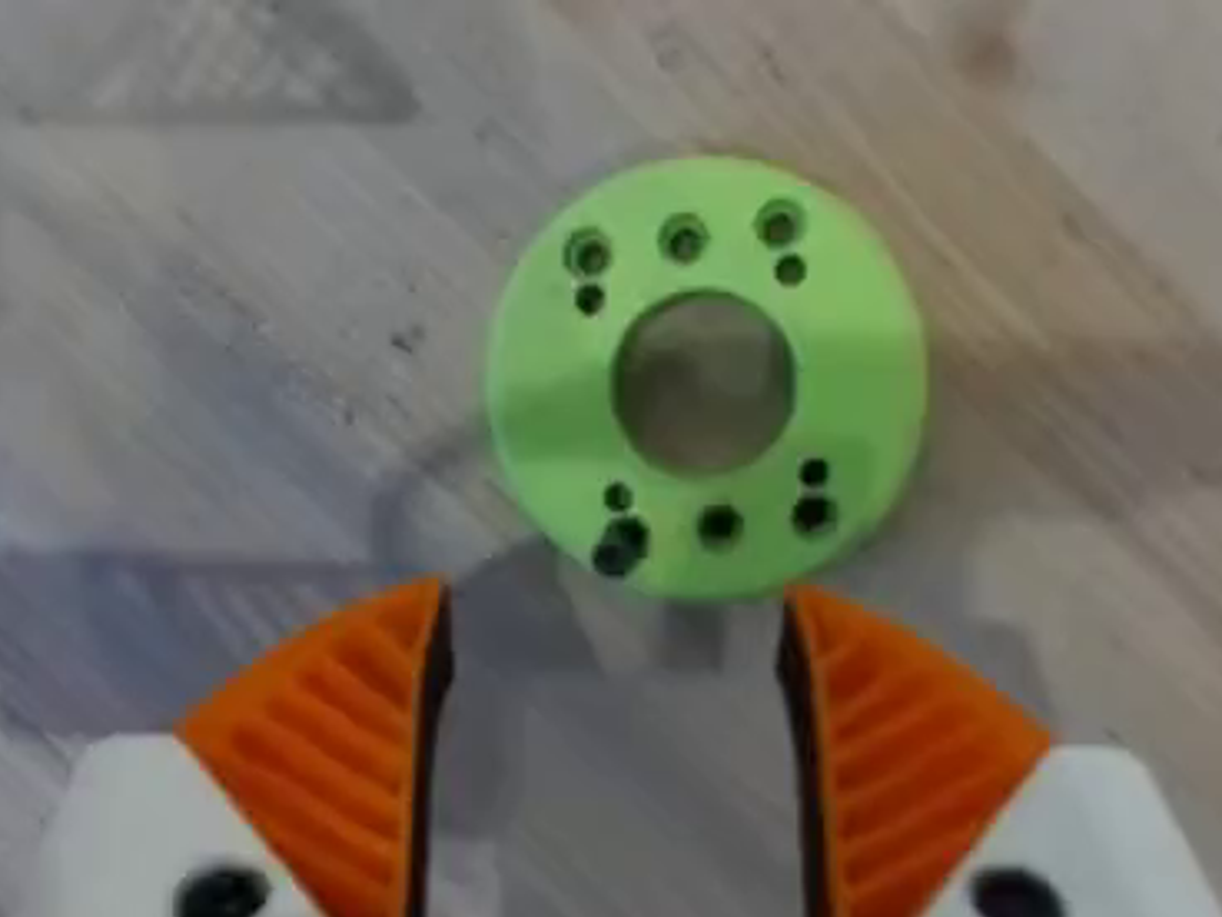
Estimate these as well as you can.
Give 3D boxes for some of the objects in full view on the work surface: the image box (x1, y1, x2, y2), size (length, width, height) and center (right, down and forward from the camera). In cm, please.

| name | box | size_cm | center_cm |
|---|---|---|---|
| green plastic disc | [485, 156, 926, 601] | [8.5, 8.4, 2.1] | [1.9, -1.5, 25.3] |

